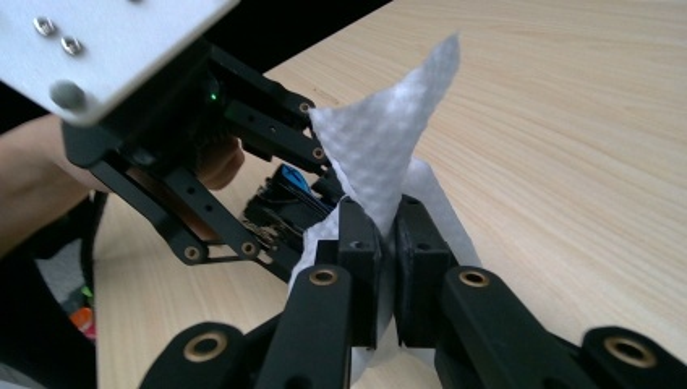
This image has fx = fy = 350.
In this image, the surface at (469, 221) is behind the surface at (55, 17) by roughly 147 mm.
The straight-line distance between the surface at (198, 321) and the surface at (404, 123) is 226 mm.
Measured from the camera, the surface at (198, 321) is 246 mm away.
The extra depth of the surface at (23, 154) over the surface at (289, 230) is 34 mm.
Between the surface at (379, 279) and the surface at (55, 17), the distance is 106 mm.
